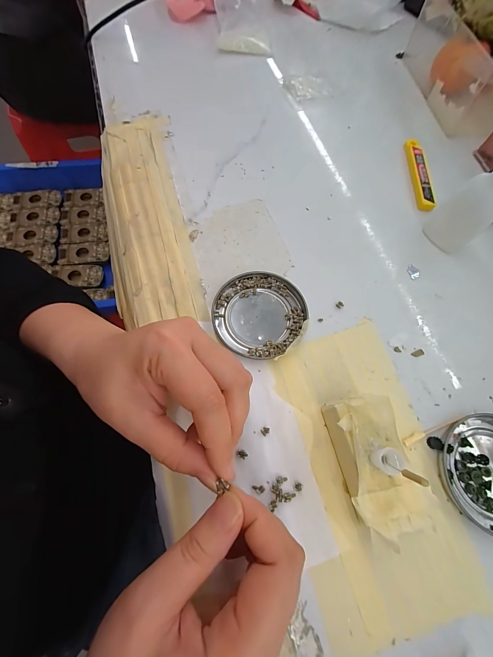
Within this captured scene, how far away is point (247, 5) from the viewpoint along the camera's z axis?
1.358 feet

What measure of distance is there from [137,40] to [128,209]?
1.409ft

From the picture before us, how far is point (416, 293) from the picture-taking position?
0.264 meters

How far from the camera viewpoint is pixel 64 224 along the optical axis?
2.025 feet

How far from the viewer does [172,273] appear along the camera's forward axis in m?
0.257

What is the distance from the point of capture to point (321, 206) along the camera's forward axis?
300mm

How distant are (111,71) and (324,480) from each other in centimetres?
59.4

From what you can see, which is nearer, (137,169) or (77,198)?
(137,169)

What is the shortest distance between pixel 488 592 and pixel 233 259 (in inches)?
11.90

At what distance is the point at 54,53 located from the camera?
24.81 inches

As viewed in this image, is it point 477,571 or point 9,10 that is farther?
point 9,10

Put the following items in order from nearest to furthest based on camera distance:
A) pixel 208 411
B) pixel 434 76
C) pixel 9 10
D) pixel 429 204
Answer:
pixel 208 411
pixel 429 204
pixel 434 76
pixel 9 10

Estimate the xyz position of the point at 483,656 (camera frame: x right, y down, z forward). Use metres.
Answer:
(0.139, 0.193, 0.167)

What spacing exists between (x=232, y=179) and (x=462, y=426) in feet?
1.036

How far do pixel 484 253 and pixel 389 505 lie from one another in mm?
258

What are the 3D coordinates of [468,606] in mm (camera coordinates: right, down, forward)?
(139, 174, 178)

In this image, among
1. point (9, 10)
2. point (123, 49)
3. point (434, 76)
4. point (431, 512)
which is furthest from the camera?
point (9, 10)

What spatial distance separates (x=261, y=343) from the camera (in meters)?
0.238

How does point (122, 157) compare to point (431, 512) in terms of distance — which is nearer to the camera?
point (431, 512)

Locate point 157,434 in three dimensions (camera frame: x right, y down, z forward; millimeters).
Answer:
(-48, 57, 153)

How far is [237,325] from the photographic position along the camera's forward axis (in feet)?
0.803

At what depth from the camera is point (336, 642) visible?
17.0cm

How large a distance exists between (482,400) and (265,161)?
1.028 feet
